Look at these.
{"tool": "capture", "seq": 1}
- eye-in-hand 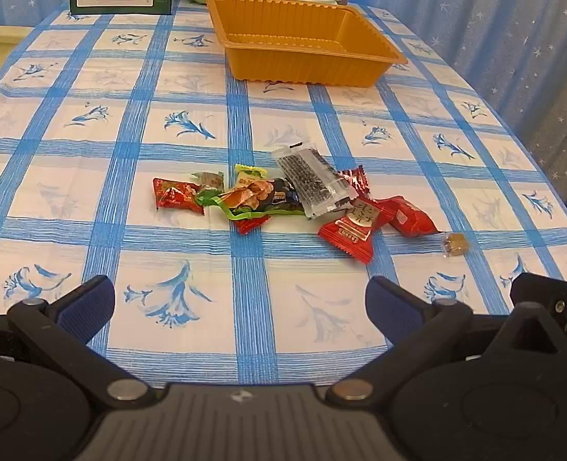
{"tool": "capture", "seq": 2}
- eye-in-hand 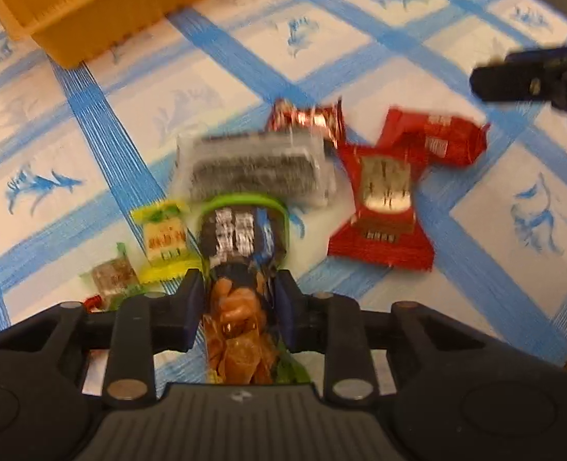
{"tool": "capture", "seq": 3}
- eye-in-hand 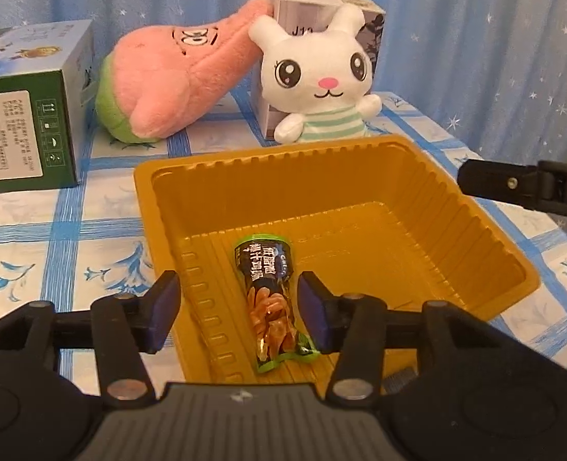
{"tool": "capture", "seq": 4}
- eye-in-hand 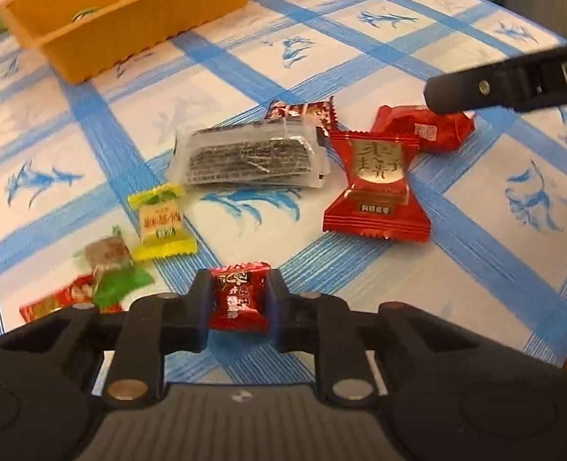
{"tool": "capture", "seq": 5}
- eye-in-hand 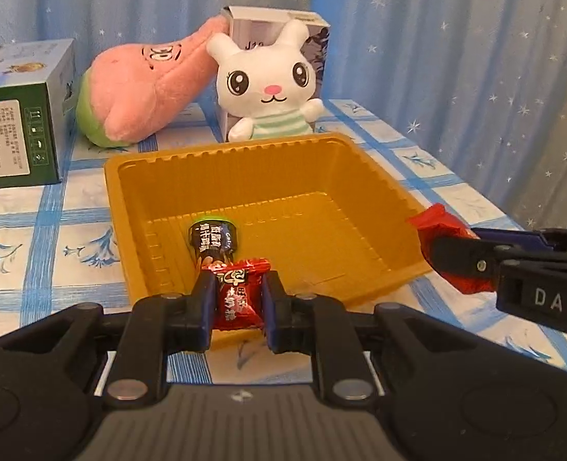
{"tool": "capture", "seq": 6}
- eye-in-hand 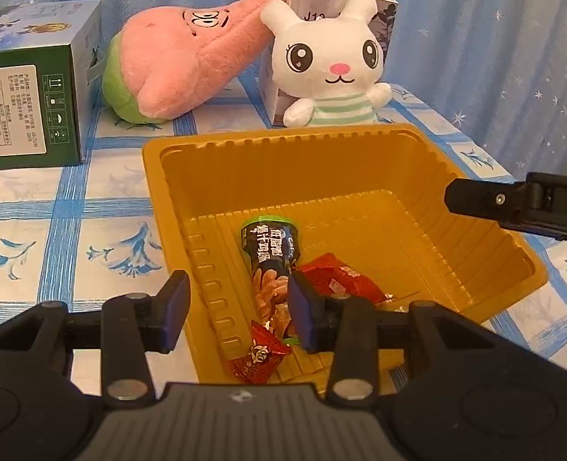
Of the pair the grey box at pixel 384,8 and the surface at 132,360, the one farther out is the grey box at pixel 384,8.
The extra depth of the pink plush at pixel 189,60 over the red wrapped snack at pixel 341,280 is 4 in.
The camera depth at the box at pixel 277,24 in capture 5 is 18 in.
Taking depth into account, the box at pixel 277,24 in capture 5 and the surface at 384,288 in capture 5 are 14 in apart.
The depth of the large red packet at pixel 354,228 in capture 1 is 13 in.
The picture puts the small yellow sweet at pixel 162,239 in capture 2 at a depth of 7 in.
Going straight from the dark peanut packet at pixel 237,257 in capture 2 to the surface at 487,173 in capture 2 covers 6 in.
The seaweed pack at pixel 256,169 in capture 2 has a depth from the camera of 8 in.
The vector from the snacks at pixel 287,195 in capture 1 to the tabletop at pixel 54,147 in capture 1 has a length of 10 in.
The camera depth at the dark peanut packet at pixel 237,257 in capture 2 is 6 in.
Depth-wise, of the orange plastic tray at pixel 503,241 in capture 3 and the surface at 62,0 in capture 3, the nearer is the orange plastic tray at pixel 503,241 in capture 3.
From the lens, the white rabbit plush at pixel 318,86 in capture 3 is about 14 in away.
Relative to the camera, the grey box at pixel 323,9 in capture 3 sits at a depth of 15 in.
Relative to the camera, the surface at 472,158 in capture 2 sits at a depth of 8 in.
